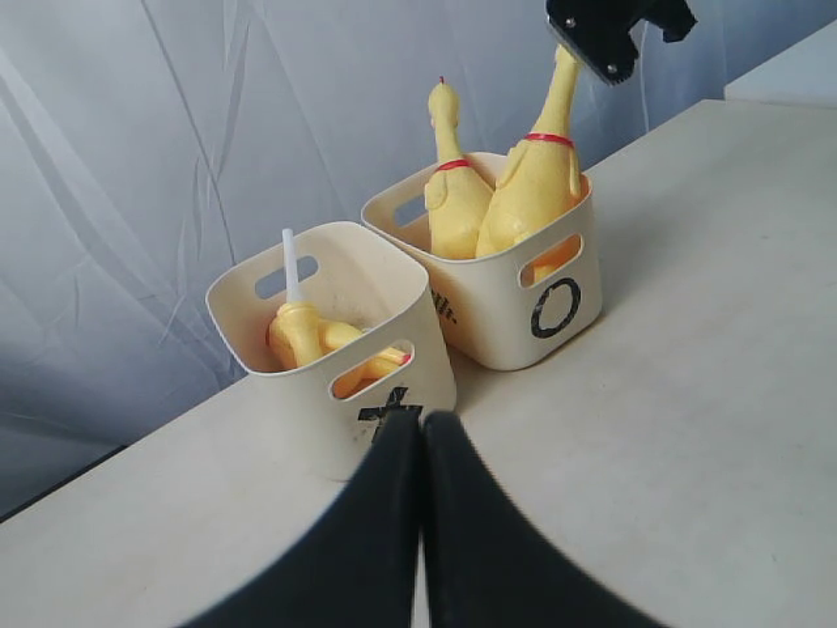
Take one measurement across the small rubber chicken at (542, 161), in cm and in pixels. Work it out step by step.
Physical span ≈ 6.9 cm
Endpoints: (512, 148), (579, 177)
Apparent span = √((579 − 512)² + (177 − 148)²) = 73 px
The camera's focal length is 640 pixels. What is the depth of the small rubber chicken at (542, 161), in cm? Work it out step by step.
Distance = focal length × physical span / apparent span = 640 × 6.9 / 73 = 60.5 cm
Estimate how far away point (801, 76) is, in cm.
98.8
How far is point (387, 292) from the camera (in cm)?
70.7
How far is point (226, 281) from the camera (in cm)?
69.1
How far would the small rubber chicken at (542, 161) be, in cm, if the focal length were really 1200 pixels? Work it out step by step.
Distance = focal length × physical span / apparent span = 1200 × 6.9 / 73 = 113.4 cm
